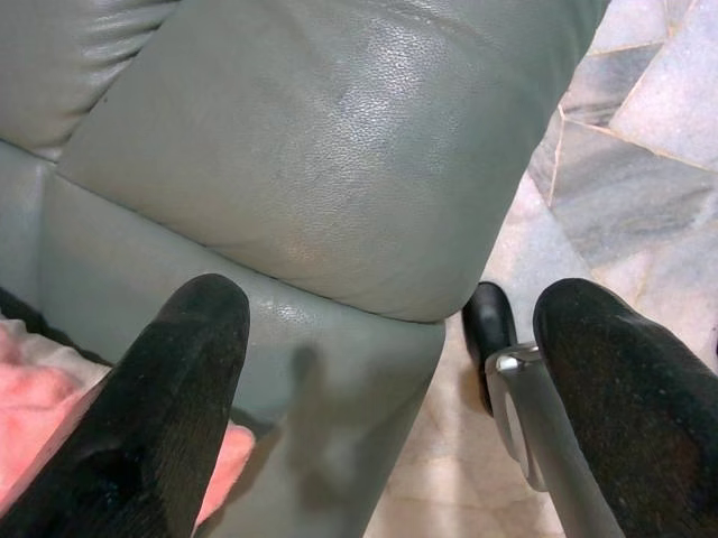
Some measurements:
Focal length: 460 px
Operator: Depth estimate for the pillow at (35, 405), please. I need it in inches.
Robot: 8.0 inches
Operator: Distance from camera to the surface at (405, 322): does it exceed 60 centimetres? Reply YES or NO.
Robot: NO
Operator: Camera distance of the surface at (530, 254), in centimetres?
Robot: 63.7 centimetres
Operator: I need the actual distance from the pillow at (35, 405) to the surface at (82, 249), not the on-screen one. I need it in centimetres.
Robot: 12.9 centimetres
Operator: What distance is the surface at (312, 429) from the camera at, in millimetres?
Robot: 271 millimetres
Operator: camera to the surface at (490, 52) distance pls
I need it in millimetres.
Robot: 252 millimetres
